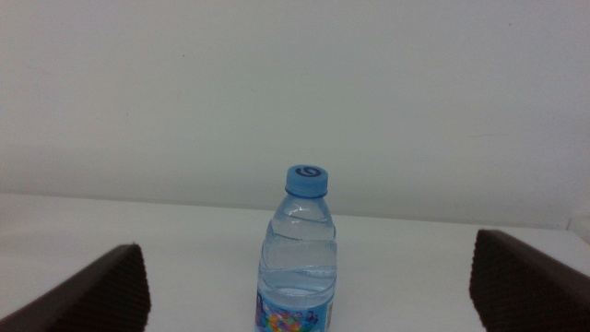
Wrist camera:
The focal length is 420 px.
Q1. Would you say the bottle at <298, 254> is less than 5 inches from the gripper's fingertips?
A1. Nope

